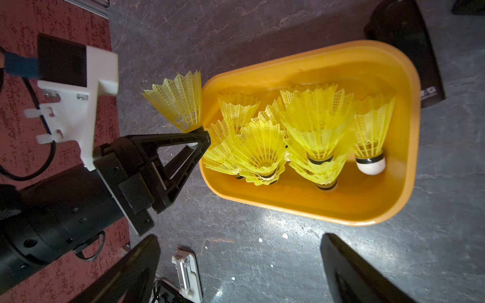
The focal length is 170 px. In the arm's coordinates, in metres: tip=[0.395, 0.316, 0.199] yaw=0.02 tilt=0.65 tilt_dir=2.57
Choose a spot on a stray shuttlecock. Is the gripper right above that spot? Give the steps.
Stray shuttlecock: at (260, 144)
Where the gripper would land: (307, 173)
Gap right in the image ≈ -0.049 m
Gap up in the image ≈ 0.041 m
Image right, in the arm's axes = (cos(yaw), sin(yaw)) = (cos(0.02), sin(0.02)) = (1.000, 0.020)
Image up, in the arm's axes = (-sin(yaw), cos(yaw)) = (-0.020, 1.000)
Move = gap right × image right + gap up × image up = -0.049 × (1.000, 0.020) + 0.041 × (-0.020, 1.000) = (-0.050, 0.040) m
Target = tip + move = (0.395, 0.316) + (-0.050, 0.040) = (0.345, 0.356) m
Length of the move = √((-0.050)² + 0.040²) = 0.064 m
Lined up (within 0.02 m)? 0.064 ≥ 0.02, so no
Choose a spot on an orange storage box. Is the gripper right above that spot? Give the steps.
Orange storage box: at (367, 66)
Where the gripper would land: (307, 173)
Gap right in the image ≈ 0.058 m
Gap up in the image ≈ 0.117 m
Image right, in the arm's axes = (cos(yaw), sin(yaw)) = (cos(0.02), sin(0.02)) = (1.000, 0.020)
Image up, in the arm's axes = (-sin(yaw), cos(yaw)) = (-0.020, 1.000)
Move = gap right × image right + gap up × image up = 0.058 × (1.000, 0.020) + 0.117 × (-0.020, 1.000) = (0.056, 0.118) m
Target = tip + move = (0.395, 0.316) + (0.056, 0.118) = (0.451, 0.434) m
Length of the move = √(0.056² + 0.118²) = 0.131 m
Lined up (within 0.02 m)? 0.131 ≥ 0.02, so no
